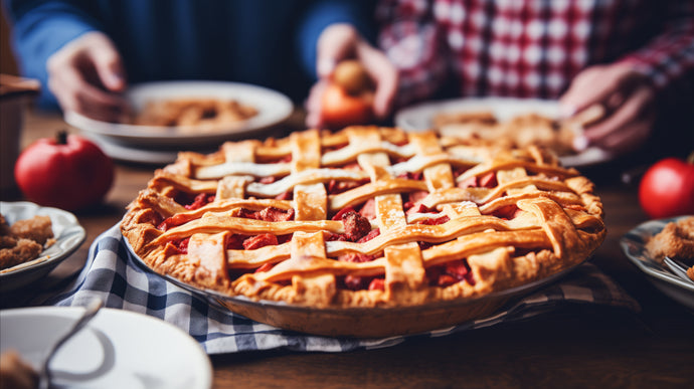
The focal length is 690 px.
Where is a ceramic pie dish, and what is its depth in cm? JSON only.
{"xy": [362, 227], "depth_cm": 37.3}
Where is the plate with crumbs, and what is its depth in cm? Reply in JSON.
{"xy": [189, 115], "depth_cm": 67.2}
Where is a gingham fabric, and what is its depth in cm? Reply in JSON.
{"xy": [250, 335], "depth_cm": 34.7}
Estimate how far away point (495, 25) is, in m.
0.880
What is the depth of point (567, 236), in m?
0.349
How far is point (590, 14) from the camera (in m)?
0.816
